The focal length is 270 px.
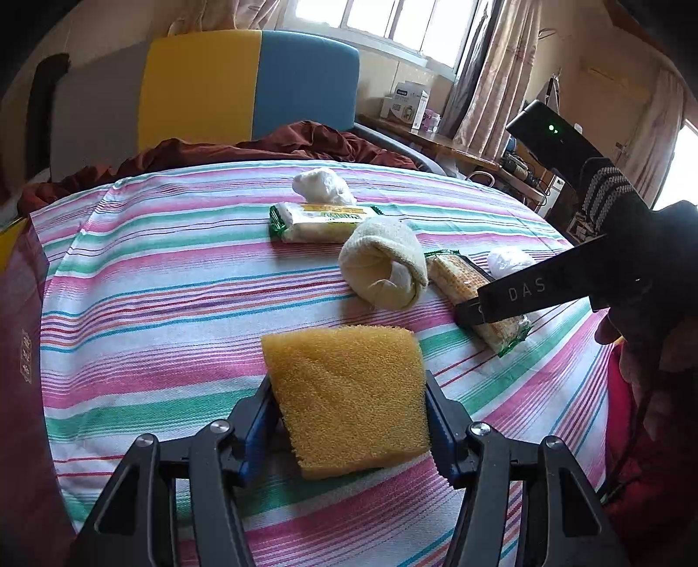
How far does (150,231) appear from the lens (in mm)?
175

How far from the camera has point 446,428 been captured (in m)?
0.07

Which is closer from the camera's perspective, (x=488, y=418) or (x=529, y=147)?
(x=529, y=147)

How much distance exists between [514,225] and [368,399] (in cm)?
47.5

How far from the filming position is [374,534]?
7.8cm

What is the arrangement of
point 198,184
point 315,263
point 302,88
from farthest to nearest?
1. point 302,88
2. point 198,184
3. point 315,263

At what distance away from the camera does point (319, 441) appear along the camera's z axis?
0.08 metres

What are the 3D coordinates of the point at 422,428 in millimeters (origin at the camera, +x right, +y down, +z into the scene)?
(28, 45, 89)

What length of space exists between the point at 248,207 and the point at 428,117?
126.9cm

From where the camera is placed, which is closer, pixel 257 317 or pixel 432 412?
pixel 432 412

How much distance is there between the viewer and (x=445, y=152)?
819 mm

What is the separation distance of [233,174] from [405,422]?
328mm

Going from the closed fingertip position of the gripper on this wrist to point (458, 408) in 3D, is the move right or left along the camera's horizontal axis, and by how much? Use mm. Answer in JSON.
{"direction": "right", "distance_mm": 40}

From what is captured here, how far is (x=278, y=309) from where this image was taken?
15.4 cm

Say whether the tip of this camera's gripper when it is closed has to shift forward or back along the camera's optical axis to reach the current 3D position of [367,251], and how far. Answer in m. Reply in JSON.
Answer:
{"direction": "forward", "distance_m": 0.025}

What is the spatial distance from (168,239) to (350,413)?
190 millimetres

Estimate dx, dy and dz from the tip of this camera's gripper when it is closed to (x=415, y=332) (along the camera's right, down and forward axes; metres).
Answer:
(0.043, -0.018, 0.036)

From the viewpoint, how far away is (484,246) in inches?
11.61

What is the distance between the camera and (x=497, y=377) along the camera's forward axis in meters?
0.15

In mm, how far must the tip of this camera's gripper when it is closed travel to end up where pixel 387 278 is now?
60

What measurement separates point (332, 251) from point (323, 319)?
0.07 m

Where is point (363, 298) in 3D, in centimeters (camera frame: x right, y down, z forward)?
(1.0, -0.4, 16.6)

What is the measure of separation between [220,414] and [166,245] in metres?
0.14

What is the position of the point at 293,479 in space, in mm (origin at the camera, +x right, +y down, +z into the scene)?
(-21, 70, 90)

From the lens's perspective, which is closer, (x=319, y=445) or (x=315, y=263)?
(x=319, y=445)

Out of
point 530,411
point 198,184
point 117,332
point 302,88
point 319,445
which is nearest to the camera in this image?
point 319,445

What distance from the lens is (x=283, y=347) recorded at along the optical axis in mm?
95
